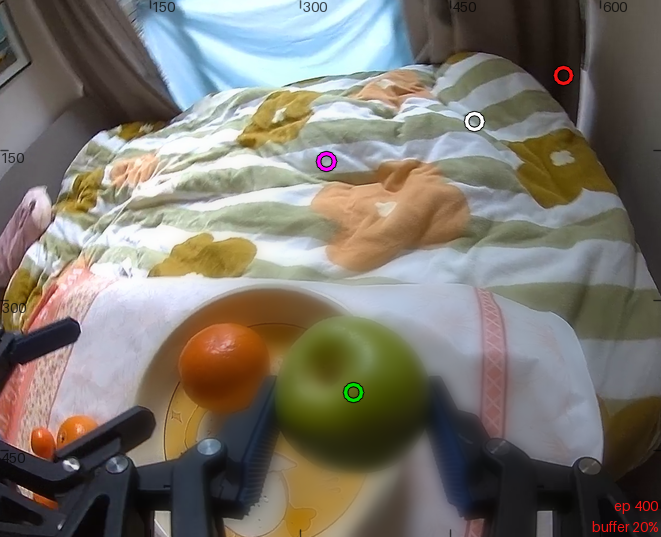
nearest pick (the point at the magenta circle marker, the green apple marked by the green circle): The green apple marked by the green circle
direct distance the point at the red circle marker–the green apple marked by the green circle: 123 cm
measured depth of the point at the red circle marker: 74 cm
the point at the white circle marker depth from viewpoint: 67 cm
